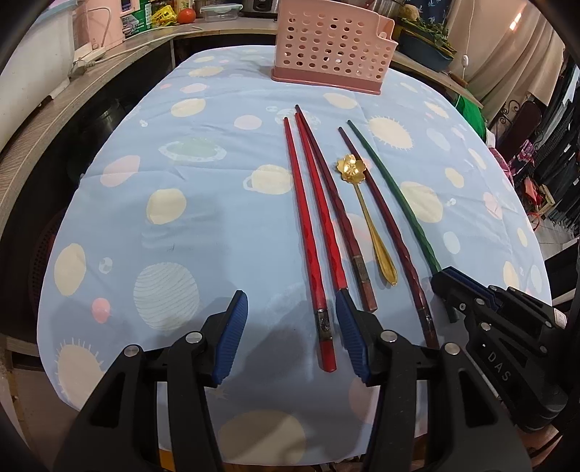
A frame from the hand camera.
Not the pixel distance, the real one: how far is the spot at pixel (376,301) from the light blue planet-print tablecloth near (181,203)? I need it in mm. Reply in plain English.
Somewhere around 161 millimetres.
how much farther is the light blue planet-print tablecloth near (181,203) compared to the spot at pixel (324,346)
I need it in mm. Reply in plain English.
Just about 37 millimetres.
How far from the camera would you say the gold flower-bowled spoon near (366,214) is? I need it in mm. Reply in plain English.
Somewhere near 174 millimetres.
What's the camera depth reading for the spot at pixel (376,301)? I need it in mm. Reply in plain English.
Somewhere near 141 millimetres.
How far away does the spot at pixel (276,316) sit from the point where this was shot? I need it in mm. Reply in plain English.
130 millimetres, roughly.
